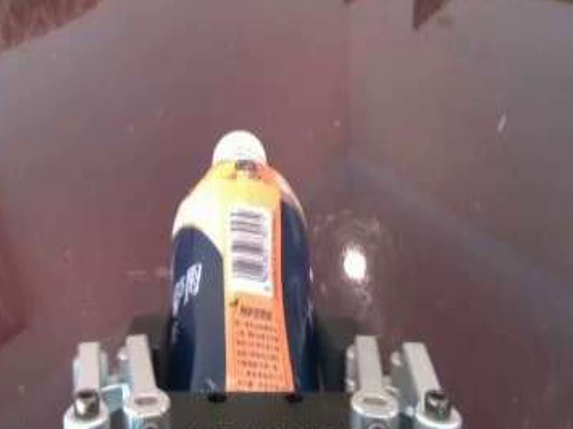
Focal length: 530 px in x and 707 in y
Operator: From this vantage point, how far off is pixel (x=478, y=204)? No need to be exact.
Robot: Depth: 13 in.
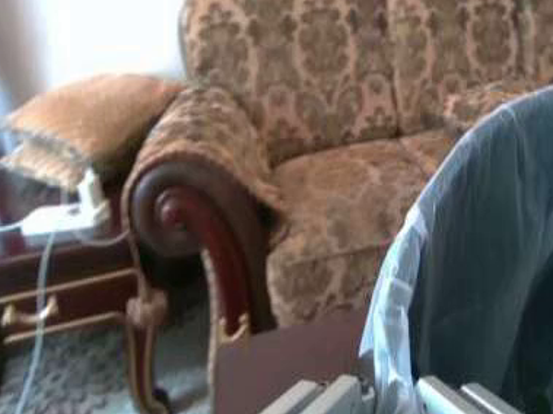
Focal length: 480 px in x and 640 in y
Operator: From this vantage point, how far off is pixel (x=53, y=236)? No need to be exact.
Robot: Depth: 55 in.
